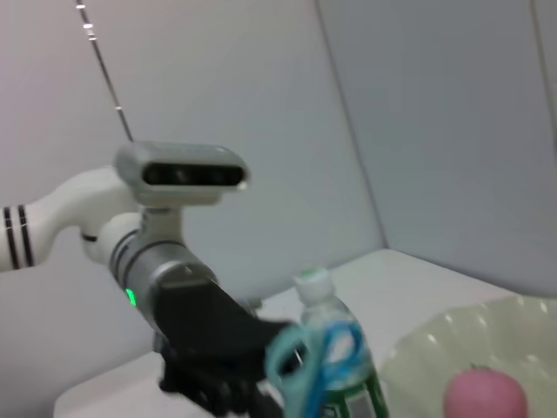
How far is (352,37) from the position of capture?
0.81 m

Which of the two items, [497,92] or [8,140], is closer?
[497,92]

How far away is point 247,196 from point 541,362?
0.51 metres

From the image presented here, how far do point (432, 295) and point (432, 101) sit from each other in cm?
26.3

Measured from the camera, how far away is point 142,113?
806 mm

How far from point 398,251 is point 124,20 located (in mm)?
577

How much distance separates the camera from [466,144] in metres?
0.67

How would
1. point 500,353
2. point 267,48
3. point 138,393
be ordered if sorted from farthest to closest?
point 267,48
point 138,393
point 500,353

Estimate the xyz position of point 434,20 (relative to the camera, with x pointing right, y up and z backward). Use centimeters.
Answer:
(18.0, 22.7, -63.6)

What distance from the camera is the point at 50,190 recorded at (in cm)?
77.7

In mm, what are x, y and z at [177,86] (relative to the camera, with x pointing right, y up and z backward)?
(-165, 191, -814)

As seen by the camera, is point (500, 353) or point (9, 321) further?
point (9, 321)

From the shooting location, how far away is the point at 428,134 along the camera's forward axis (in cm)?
72.6

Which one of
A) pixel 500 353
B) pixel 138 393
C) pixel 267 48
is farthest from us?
pixel 267 48

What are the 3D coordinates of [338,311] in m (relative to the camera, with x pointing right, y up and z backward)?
(0.047, -0.087, -0.453)

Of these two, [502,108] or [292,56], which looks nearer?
[502,108]

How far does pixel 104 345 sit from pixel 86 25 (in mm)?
477

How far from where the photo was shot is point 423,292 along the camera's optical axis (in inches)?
29.46

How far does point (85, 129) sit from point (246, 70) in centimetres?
26.1

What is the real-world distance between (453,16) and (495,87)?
9.6cm

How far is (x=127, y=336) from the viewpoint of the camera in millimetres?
831

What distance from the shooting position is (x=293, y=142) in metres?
0.89

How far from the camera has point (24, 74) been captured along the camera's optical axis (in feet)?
2.45
